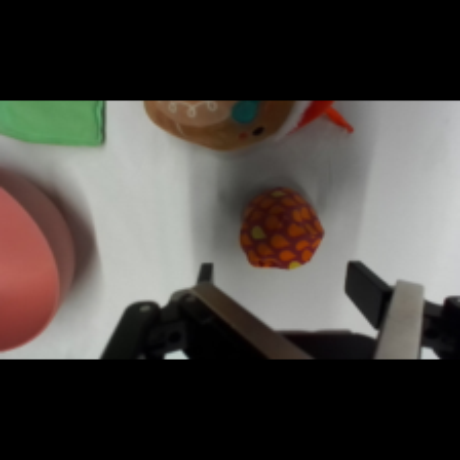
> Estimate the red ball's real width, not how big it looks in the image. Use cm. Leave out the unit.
6.1
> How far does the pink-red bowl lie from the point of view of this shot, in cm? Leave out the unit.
25.0
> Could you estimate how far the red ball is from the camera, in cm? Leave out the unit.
17.9
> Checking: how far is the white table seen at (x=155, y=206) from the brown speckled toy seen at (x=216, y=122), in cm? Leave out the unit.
11.4
